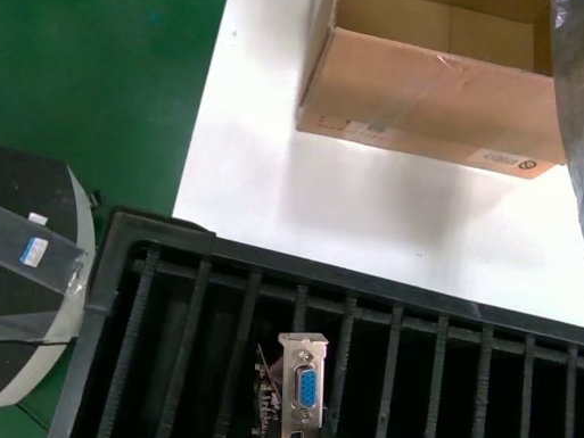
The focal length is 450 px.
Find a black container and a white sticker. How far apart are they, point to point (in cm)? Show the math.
Black container: pixel (499, 410), depth ≈ 37.5 cm
White sticker: pixel (36, 246), depth ≈ 88.0 cm
Offset in the image plane ≈ 68.4 cm
Depth offset = 88.0 - 37.5 = 50.5 cm
Total distance = √(offset in the image plane² + depth offset²) = √(68.4² + 50.5²) = 85.0 cm
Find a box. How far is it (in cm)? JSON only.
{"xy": [441, 77], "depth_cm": 39.5}
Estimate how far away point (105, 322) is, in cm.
30.5
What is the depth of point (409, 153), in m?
0.53
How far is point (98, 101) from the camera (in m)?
1.22
